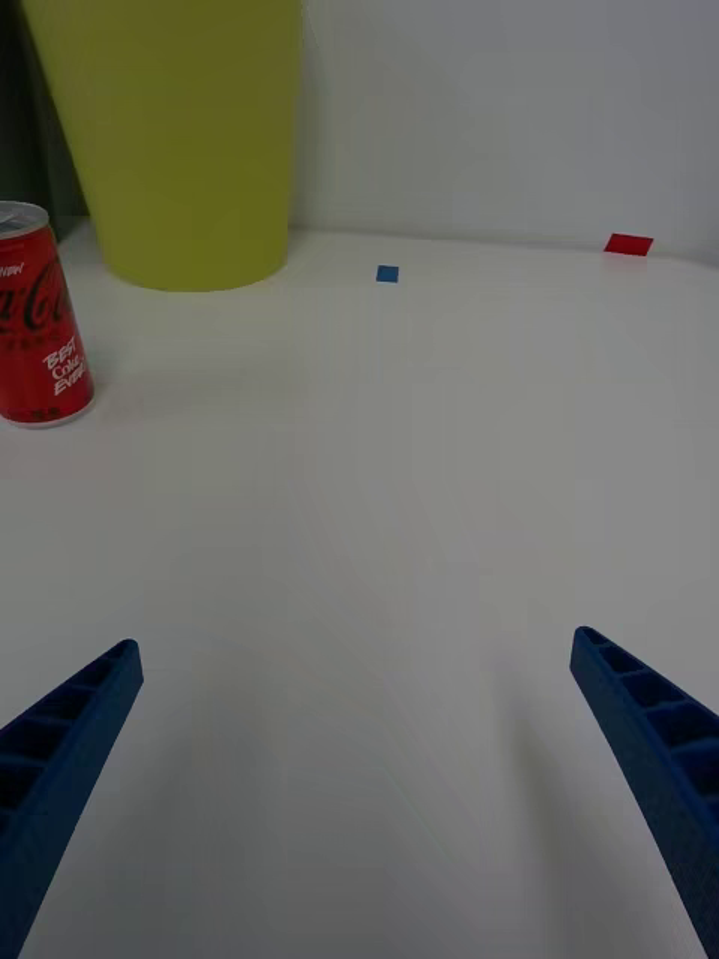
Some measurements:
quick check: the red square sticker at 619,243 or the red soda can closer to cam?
red soda can
